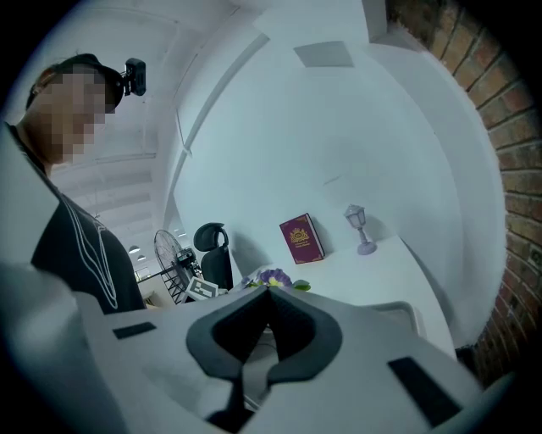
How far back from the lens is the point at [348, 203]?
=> 475 mm
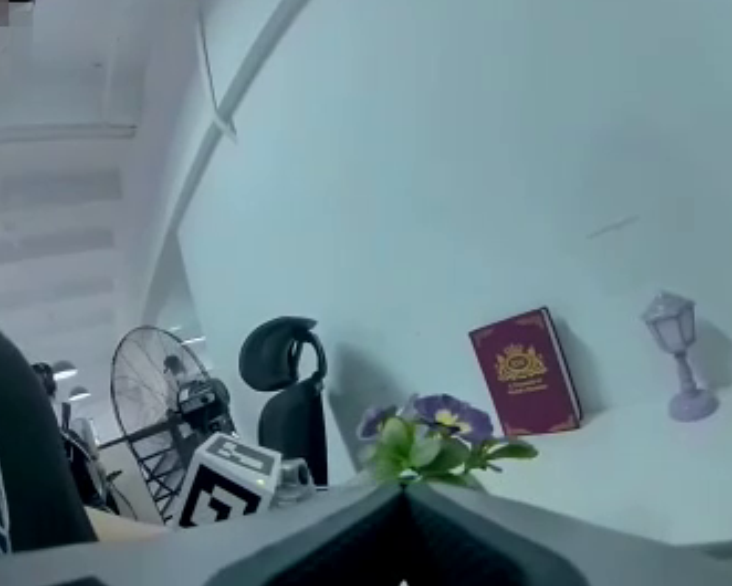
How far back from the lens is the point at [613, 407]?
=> 470 mm
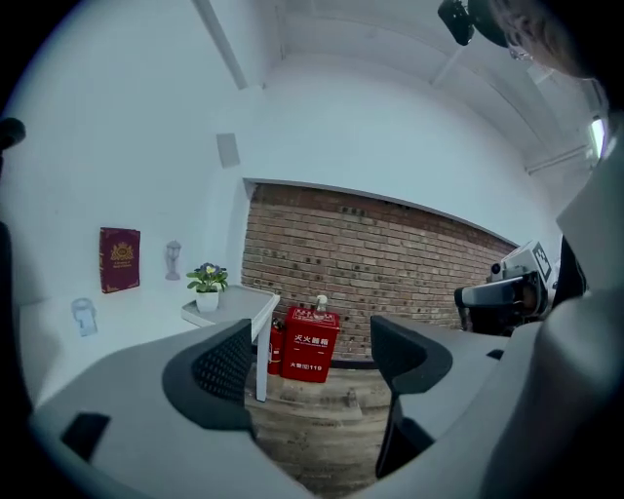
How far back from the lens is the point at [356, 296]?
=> 1049 mm
